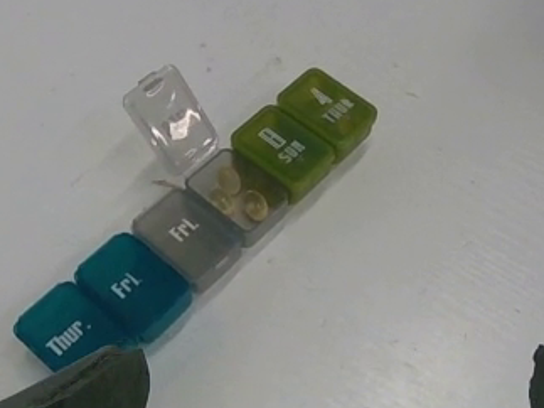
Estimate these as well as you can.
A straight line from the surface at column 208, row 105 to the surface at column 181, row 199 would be 2.8 inches long.
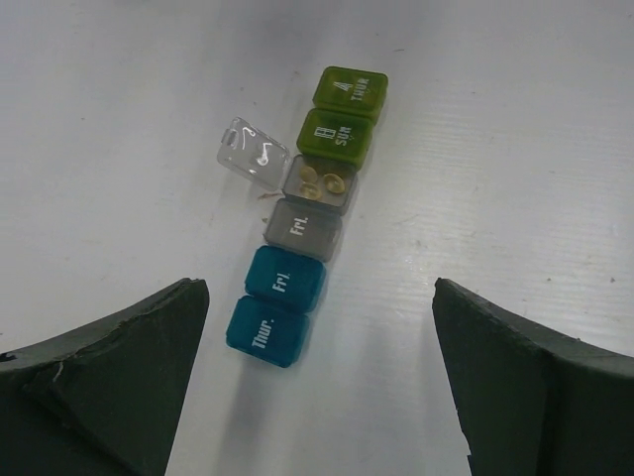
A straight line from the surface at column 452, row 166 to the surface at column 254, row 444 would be 7.6 inches long.
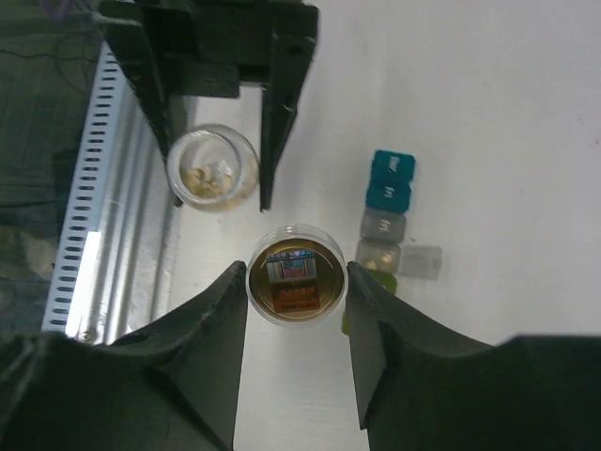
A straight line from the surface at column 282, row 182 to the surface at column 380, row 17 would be 8.6 inches long.
